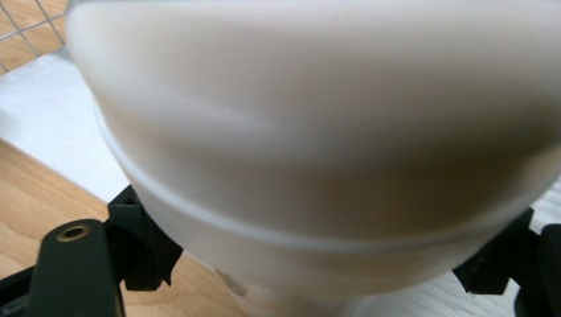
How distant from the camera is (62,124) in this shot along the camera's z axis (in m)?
0.194

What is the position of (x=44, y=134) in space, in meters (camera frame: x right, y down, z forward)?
(-0.156, -0.016, 0.189)

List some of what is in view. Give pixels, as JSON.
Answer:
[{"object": "white bowl", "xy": [318, 132]}]

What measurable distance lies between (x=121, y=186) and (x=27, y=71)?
163 millimetres

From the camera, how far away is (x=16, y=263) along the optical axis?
0.484 feet

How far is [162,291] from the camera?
14.0cm

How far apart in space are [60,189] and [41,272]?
0.510 feet

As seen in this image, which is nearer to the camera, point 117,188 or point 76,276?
point 76,276

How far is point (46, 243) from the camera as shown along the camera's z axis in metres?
0.060

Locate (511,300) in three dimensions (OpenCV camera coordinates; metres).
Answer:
(0.084, 0.052, 0.104)

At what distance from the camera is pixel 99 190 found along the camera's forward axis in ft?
0.524

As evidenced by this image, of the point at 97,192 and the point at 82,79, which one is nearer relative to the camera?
the point at 97,192

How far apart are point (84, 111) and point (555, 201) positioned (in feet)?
0.976

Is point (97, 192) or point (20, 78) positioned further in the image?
point (20, 78)

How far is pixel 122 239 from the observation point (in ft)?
0.241

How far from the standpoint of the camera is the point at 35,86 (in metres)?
0.222

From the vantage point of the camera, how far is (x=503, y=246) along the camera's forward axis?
72 mm

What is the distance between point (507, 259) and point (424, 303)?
0.201 feet
